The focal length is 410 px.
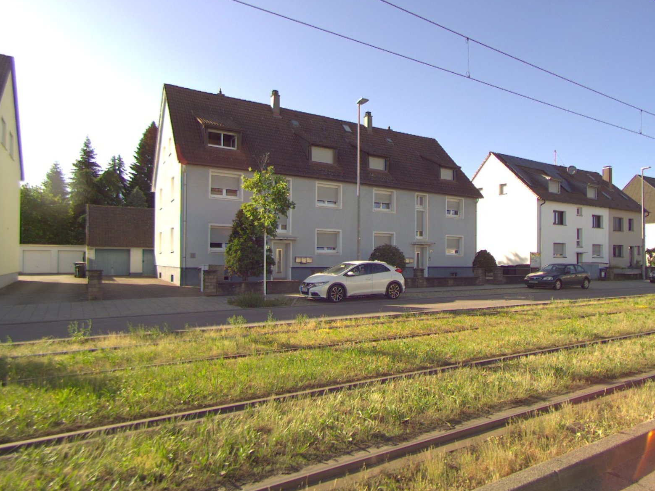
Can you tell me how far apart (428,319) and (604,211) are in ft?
139

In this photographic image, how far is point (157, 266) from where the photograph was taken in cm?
2759

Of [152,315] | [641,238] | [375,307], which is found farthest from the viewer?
[641,238]

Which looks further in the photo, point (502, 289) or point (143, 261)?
point (143, 261)

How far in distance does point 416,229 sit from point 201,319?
22141mm

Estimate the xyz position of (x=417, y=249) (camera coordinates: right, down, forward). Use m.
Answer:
(6.58, 0.30, 30.01)

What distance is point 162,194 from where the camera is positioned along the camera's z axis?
25979mm

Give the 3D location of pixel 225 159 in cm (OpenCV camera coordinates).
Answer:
(-550, -444, 2241)

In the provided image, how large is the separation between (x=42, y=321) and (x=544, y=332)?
10847 millimetres

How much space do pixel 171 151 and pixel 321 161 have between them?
29.1 feet

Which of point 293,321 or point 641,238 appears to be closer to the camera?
point 293,321

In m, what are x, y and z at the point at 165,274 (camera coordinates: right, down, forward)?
(-9.66, 1.68, 24.77)

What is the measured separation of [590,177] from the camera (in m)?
46.6

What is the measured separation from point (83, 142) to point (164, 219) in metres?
50.8

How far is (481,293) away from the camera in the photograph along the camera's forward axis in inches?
675

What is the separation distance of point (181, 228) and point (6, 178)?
34.9 ft

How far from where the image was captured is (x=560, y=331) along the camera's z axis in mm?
7675

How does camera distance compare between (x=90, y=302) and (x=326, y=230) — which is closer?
(x=90, y=302)

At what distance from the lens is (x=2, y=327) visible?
907 centimetres

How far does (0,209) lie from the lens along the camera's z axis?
2140 cm

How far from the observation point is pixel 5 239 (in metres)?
22.7

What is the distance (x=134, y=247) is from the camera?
3191cm

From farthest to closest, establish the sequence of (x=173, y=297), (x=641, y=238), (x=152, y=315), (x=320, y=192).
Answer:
(x=641, y=238) → (x=320, y=192) → (x=173, y=297) → (x=152, y=315)
